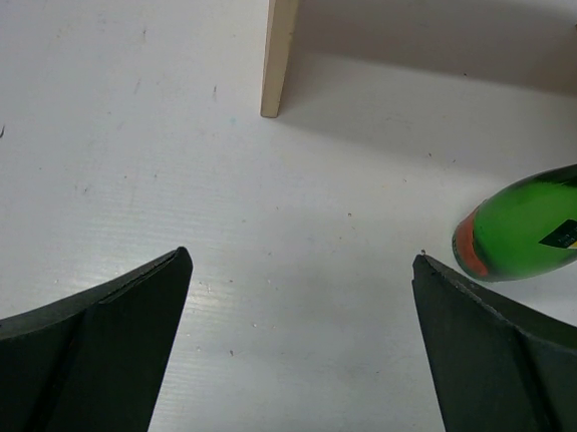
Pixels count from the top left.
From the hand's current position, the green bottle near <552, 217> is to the right.
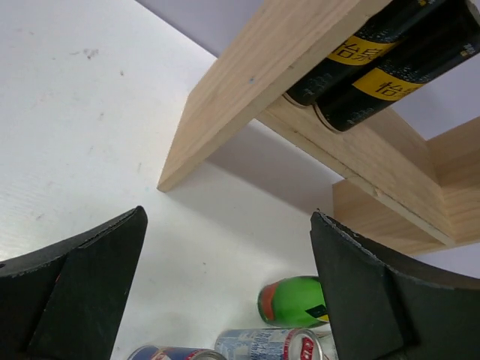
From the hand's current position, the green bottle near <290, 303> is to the right.
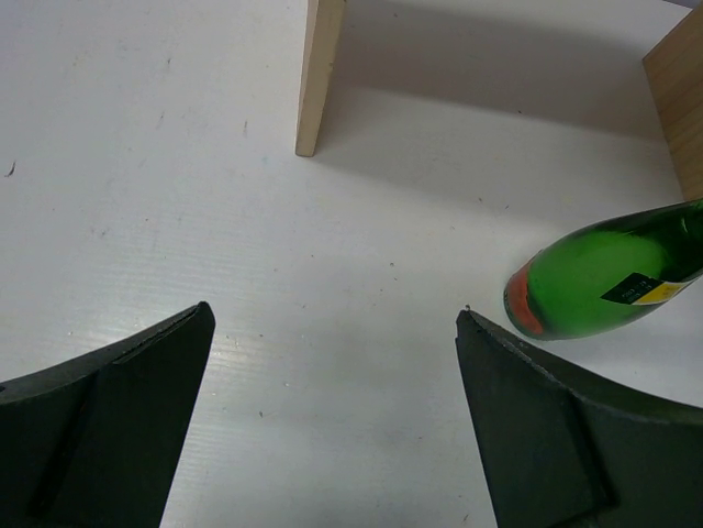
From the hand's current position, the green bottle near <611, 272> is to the right.
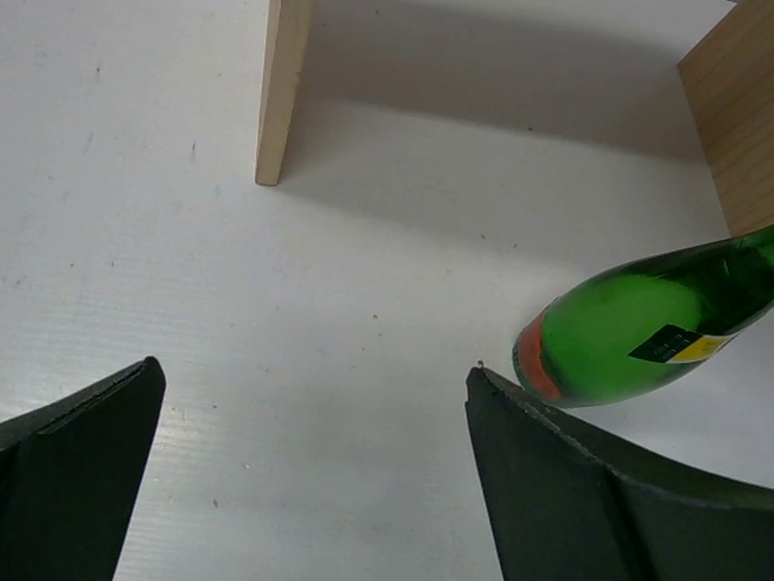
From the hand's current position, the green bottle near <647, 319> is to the right.
